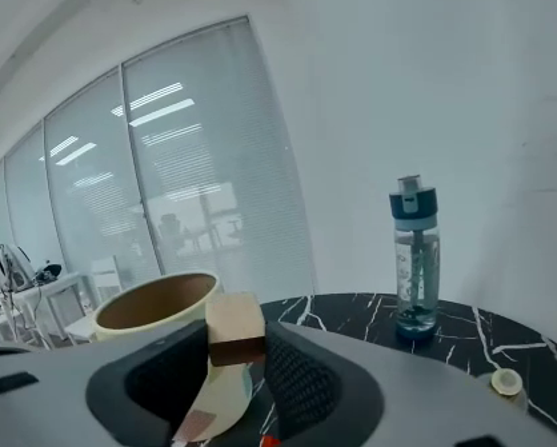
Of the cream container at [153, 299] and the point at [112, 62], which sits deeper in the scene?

the point at [112, 62]

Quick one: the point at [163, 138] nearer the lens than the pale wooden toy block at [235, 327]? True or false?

false

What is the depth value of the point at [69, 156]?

112.4 cm

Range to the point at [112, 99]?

109.3 cm

